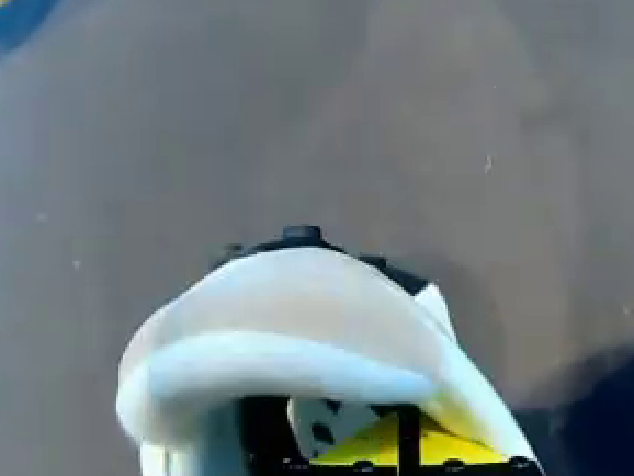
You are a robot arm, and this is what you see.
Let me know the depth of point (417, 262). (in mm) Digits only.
175

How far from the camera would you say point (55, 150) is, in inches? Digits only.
8.9

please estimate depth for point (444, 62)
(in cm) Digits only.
19.3

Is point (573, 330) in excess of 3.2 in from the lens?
Yes.

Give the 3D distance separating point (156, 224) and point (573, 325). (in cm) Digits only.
18.1

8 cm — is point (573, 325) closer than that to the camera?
No.

